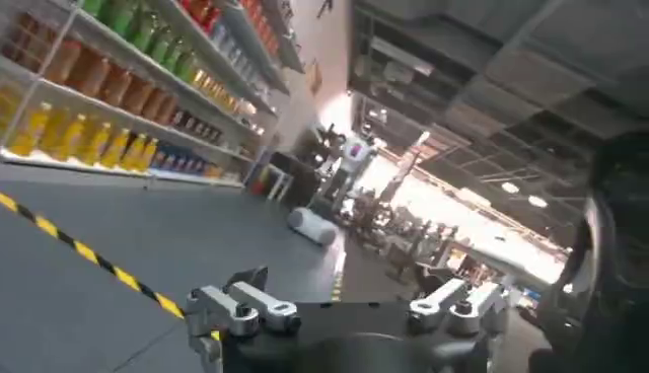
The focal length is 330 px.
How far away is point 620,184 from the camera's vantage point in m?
0.641

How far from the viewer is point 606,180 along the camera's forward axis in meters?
0.677

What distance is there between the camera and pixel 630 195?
2.020 feet

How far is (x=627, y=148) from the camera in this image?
0.659 m

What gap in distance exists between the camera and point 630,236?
59.9 centimetres

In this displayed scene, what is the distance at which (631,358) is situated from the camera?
54.6 centimetres

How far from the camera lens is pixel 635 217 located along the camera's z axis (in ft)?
1.964

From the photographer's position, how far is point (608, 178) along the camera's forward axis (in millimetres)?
672
